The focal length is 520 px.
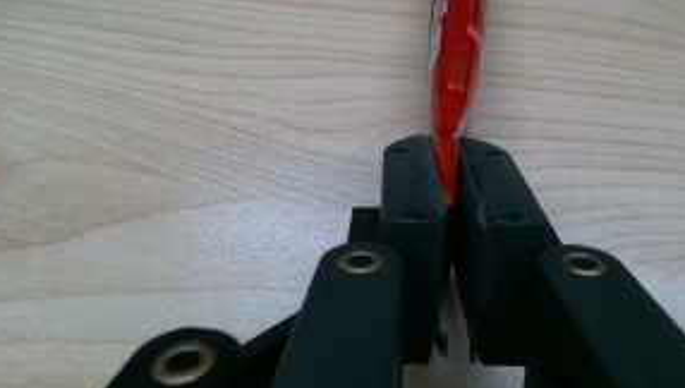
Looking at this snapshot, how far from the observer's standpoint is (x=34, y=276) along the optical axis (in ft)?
0.394

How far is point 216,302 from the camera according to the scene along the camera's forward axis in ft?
0.374

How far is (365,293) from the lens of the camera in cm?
6.6

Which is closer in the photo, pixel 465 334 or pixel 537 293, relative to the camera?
pixel 537 293

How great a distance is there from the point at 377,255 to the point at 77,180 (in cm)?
9.0

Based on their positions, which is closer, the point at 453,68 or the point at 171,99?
the point at 453,68

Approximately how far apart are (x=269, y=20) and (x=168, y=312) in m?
0.089

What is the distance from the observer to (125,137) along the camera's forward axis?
0.137m

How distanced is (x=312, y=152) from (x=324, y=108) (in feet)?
0.046

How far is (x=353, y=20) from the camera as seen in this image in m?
0.155

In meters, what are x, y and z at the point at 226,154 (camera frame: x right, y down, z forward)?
(-0.028, -0.010, 0.133)

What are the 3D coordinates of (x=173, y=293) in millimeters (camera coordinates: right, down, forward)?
(-35, 21, 116)

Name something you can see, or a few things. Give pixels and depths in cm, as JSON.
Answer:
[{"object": "red sachet", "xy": [458, 10], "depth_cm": 11.3}, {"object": "wooden table", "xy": [132, 94], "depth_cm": 14.5}]

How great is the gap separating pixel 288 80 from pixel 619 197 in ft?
0.299

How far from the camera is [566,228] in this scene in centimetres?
11.7

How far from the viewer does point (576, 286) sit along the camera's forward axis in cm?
6.4

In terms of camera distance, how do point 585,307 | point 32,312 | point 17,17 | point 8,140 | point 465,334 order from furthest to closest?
1. point 17,17
2. point 8,140
3. point 32,312
4. point 465,334
5. point 585,307

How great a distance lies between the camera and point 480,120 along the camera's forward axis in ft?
0.439
